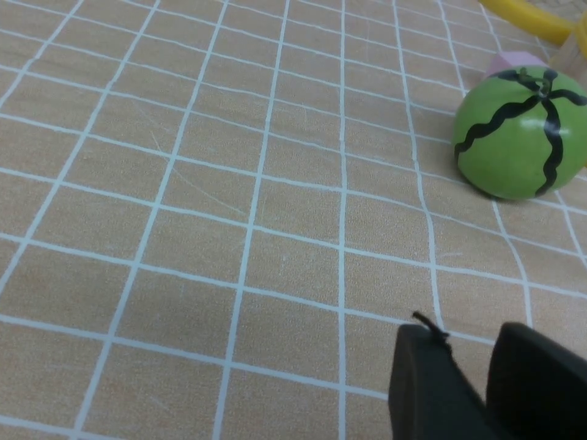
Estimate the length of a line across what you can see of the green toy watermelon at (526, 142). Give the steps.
Physical span: about 7.1 cm
Endpoints: (508, 69), (539, 195)
Span in the image = sqrt((539 - 508)^2 + (195 - 69)^2) = 130 px
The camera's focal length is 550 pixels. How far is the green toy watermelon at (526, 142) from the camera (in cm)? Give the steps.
Distance = focal length * physical span / span in the image = 550 * 7.1 / 130 = 30.0 cm
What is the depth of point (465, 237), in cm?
30.5
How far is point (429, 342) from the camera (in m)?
0.104
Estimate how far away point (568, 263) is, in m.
0.310
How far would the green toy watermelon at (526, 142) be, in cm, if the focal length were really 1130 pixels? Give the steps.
Distance = focal length * physical span / span in the image = 1130 * 7.1 / 130 = 61.7 cm
